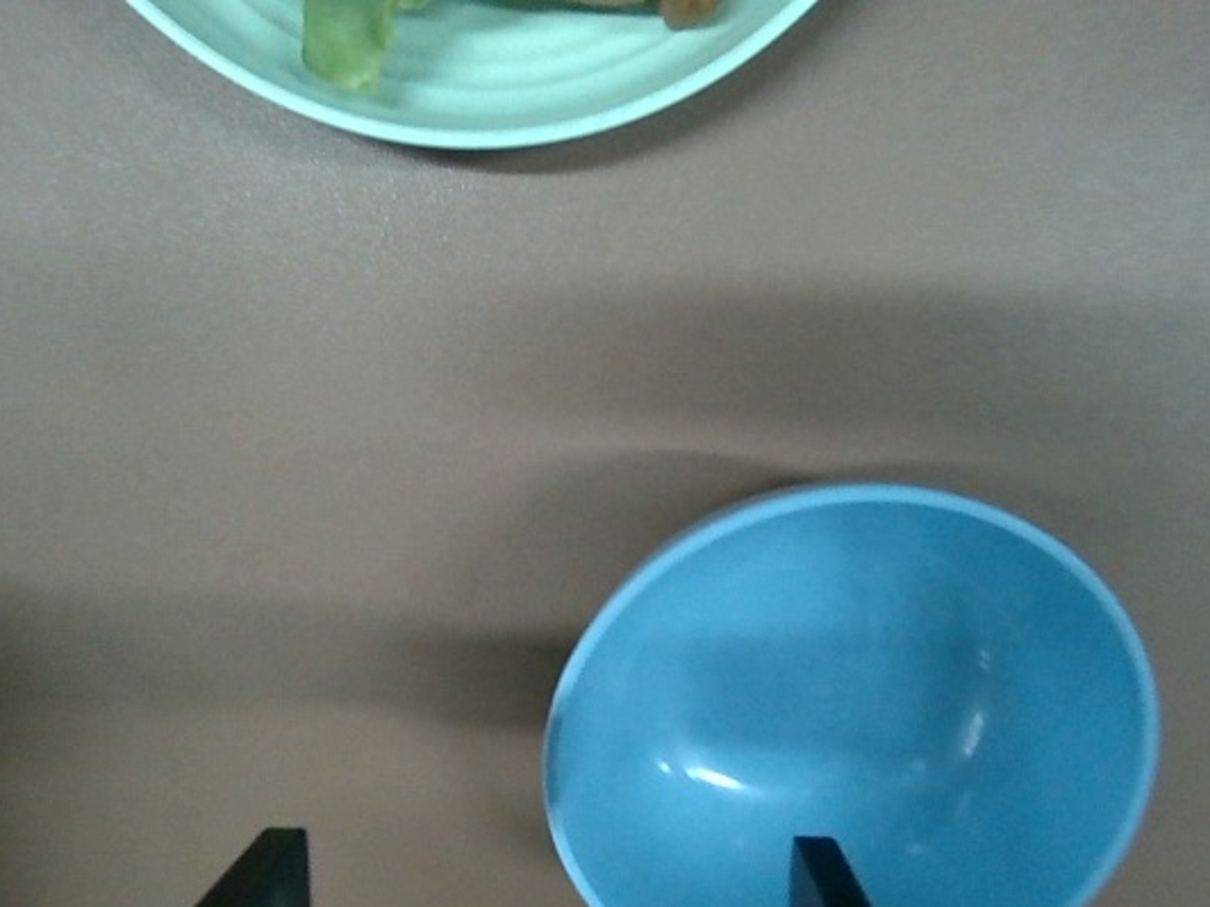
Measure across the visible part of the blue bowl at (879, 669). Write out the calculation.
Actual span ≈ 13.4 cm
Edges: (547, 798), (1152, 681)
Span in pixels = √((1152 - 547)² + (798 - 681)²) = 616 px
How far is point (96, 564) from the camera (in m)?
0.241
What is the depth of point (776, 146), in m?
0.205
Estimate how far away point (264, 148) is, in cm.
20.6
